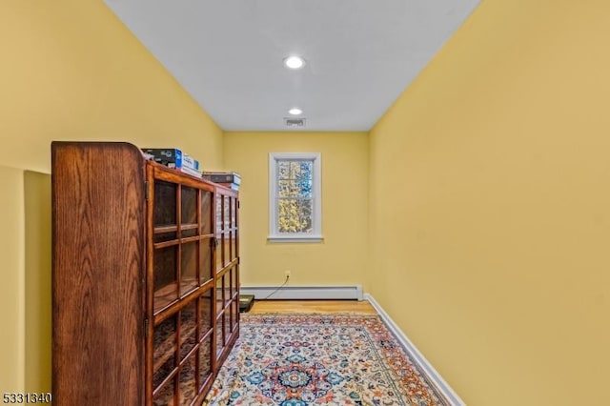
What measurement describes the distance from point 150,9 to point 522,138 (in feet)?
6.33

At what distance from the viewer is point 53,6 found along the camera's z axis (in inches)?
49.5

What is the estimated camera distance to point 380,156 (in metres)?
3.55

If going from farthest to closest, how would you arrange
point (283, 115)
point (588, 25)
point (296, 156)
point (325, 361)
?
point (296, 156)
point (283, 115)
point (325, 361)
point (588, 25)

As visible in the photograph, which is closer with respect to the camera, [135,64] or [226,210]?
[135,64]

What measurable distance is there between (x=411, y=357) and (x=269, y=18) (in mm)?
2623

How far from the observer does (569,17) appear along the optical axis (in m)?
1.09

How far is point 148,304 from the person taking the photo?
4.08 ft

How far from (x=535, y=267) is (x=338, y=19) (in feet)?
5.16

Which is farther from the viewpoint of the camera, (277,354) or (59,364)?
(277,354)

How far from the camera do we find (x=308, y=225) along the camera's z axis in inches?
166

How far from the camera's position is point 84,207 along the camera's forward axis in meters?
1.20

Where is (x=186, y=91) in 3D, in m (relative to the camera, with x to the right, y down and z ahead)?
(-1.06, -0.99, 2.70)

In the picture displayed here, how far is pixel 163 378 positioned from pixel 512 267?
1.69 m

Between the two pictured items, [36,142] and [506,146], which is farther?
[506,146]

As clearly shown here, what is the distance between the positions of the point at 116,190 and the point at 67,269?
14.4 inches

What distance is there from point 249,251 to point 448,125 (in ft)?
9.78

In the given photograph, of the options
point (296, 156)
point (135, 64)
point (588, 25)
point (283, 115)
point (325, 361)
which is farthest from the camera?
point (296, 156)

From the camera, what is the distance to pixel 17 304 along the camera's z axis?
111 centimetres

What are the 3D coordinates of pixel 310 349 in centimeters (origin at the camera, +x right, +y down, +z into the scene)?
(5, 127, 261)

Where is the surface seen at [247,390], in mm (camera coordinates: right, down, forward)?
(-390, 1266, 2041)

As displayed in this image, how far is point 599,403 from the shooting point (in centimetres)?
100

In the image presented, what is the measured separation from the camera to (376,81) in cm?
252
